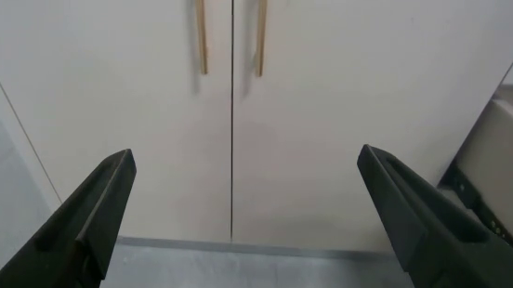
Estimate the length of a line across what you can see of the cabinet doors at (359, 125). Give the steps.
Physical span ≈ 41.2 cm
Edges: (233, 125), (472, 125)
Apparent span = 472 - 233 = 239 px
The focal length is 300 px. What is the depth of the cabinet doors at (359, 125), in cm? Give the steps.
Distance from the camera = focal length * physical span / apparent span = 300 * 41.2 / 239 = 51.7 cm
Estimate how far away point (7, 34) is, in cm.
46.5
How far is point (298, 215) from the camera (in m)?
0.71
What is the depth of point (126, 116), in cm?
55.4
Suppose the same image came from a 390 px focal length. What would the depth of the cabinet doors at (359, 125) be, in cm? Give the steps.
Distance from the camera = focal length * physical span / apparent span = 390 * 41.2 / 239 = 67.2 cm
